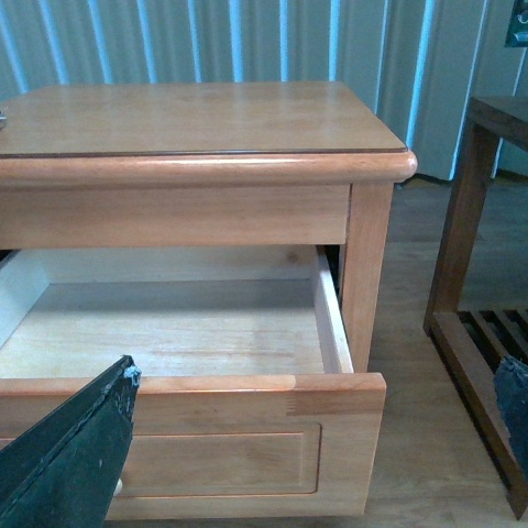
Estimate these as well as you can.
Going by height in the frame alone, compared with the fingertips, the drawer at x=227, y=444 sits lower.
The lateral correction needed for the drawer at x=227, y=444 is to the left.
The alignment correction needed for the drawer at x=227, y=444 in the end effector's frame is 0.039 m left and 0.179 m down.
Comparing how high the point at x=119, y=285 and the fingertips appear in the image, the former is higher.
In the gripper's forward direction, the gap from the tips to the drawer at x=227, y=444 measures 0.119 m.
